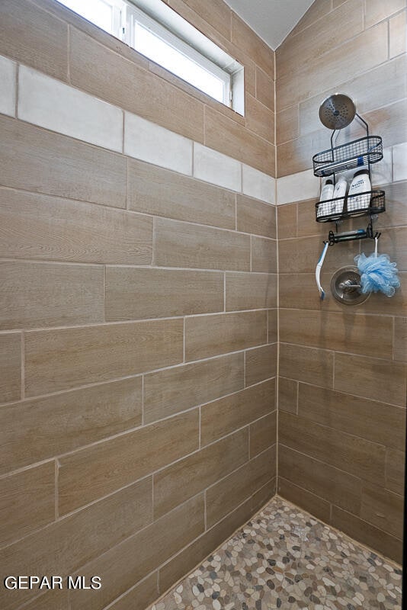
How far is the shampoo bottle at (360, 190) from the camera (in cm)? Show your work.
Edge pixels: (361, 169), (357, 211)
Physical size ≈ 16.8 cm
Size in the image = √((361 − 357)² + (211 − 169)²) = 42 px
Focal length ≈ 310 px
Distance from the camera = focal length × physical size / size in the image = 310 × 16.8 / 42 = 124.0 cm
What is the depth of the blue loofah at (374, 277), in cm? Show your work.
Edge pixels: (359, 274), (398, 274)
Physical size ≈ 15.4 cm
Size in the image = 398 − 359 = 39 px
Distance from the camera = focal length × physical size / size in the image = 310 × 15.4 / 39 = 122.4 cm
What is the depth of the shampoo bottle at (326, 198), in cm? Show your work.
Edge pixels: (328, 178), (322, 217)
Physical size ≈ 17.3 cm
Size in the image = √((328 − 322)² + (217 − 178)²) = 39 px
Distance from the camera = focal length × physical size / size in the image = 310 × 17.3 / 39 = 137.5 cm
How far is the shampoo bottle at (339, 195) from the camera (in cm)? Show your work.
Edge pixels: (342, 176), (336, 214)
Physical size ≈ 16.7 cm
Size in the image = √((342 − 336)² + (214 − 176)²) = 38 px
Distance from the camera = focal length × physical size / size in the image = 310 × 16.7 / 38 = 136.2 cm
